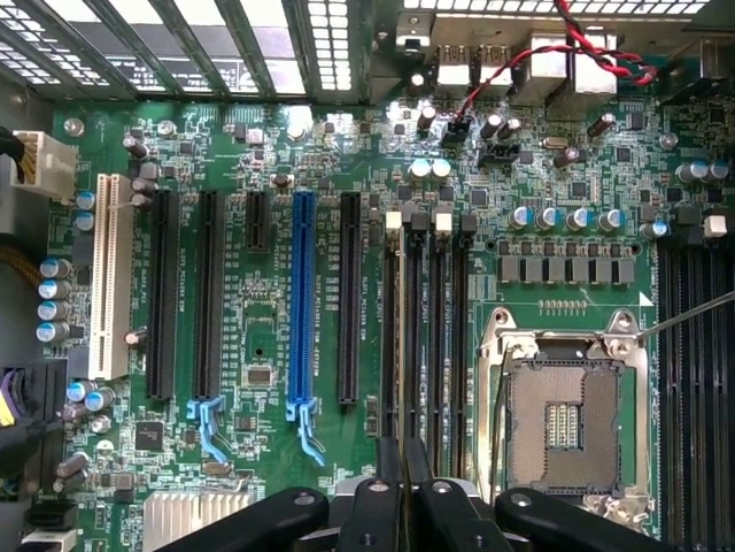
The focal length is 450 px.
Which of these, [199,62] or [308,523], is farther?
[199,62]

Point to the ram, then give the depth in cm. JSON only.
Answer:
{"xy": [399, 368], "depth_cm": 19.7}

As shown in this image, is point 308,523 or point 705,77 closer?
point 308,523

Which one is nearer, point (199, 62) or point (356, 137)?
point (199, 62)

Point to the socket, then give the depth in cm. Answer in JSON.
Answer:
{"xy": [565, 415], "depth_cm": 20.0}

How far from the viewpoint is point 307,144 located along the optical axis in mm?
206

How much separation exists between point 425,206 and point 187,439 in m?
0.148

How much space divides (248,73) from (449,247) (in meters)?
0.112

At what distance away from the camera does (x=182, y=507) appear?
190 mm

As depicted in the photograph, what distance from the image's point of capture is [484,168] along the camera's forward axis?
20.6 cm

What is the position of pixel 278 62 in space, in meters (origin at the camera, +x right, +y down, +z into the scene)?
(-0.034, -0.085, 0.175)

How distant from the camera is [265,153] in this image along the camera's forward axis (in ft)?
0.673

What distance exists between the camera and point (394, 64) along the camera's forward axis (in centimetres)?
19.9

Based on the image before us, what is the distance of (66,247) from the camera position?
7.89 inches

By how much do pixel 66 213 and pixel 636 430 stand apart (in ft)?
0.899

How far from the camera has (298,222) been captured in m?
0.195

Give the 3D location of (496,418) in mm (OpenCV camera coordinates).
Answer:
(50, 52, 173)

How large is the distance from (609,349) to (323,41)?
17.3cm

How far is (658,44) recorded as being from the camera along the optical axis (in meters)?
0.187
